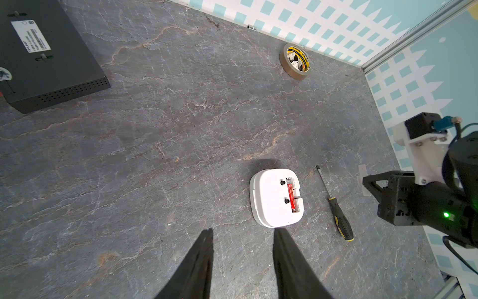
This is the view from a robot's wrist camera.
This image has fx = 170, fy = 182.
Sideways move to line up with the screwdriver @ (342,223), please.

right 21.4 centimetres

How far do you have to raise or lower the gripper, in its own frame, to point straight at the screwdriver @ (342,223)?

down 20.9 centimetres

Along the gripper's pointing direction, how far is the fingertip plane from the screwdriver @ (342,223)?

about 18.2 centimetres

